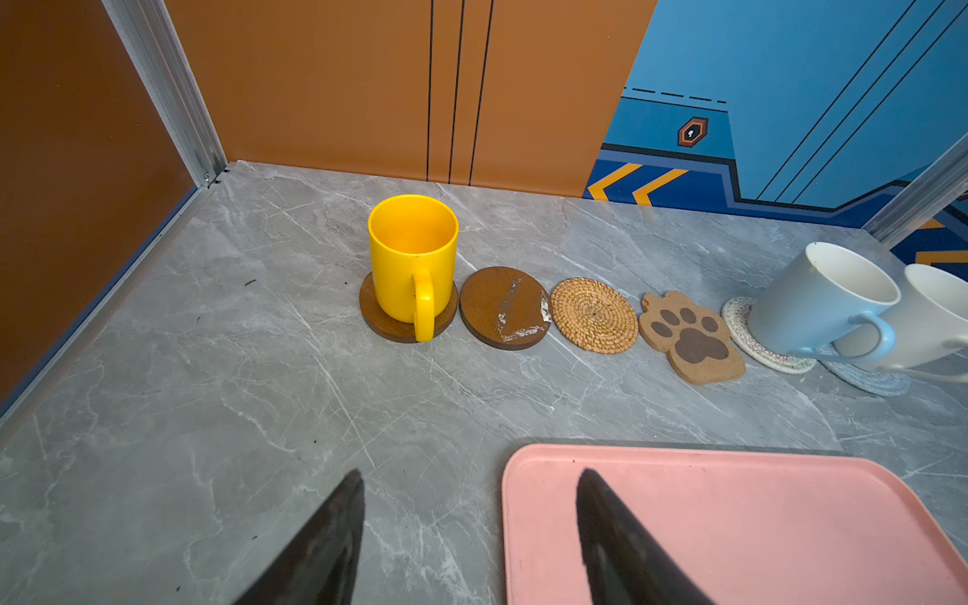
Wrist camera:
To face the tray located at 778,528 head-on, the arm should shift in its camera frame down.
Only counting the approach direction, the light blue ceramic mug is forward of the fingertip plane by two hundred twenty-nine millimetres.
The gap between the jaw tips and the bare dark brown coaster located at 505,316 is about two hundred eighty-nine millimetres.
Only counting the approach direction, the tray is forward of the fingertip plane by one hundred nine millimetres.
